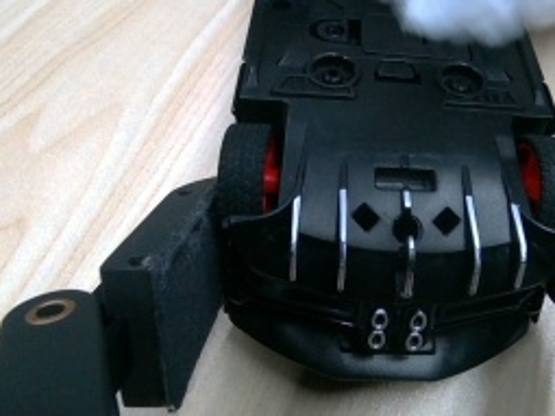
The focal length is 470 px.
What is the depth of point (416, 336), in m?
0.08
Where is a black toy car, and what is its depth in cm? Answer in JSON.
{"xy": [399, 186], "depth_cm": 7.6}
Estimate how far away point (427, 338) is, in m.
0.08
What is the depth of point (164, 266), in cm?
6.3
